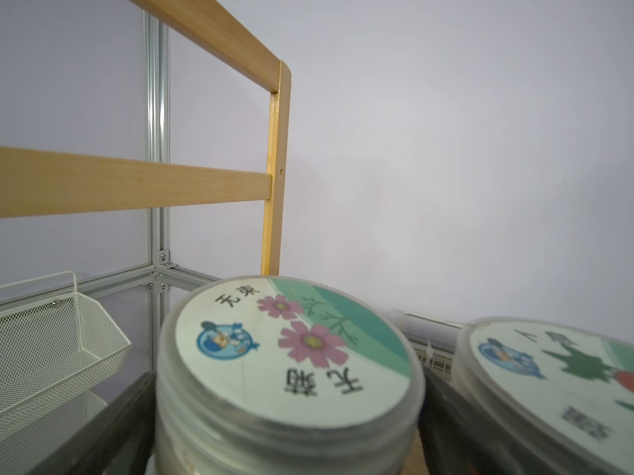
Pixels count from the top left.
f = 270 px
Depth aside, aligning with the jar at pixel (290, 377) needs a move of 1mm to the right and 25mm up.
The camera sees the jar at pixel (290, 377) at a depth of 70mm.
